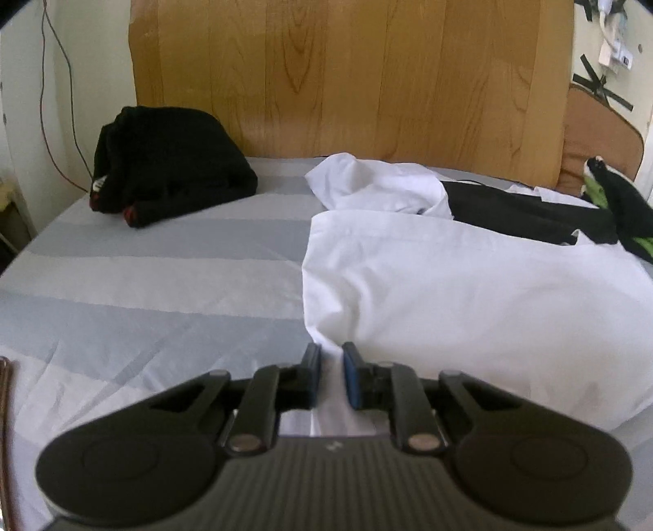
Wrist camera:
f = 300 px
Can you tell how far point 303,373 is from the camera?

Point 303,373 has a depth from the camera of 3.9 inches.

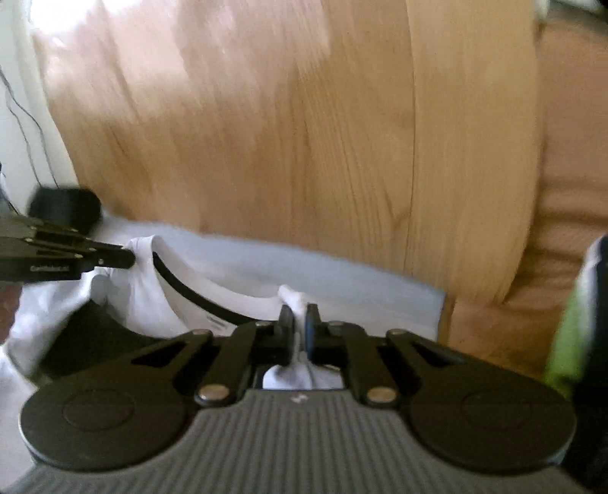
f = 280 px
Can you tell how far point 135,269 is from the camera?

Point 135,269 has a depth from the camera of 8.4 inches.

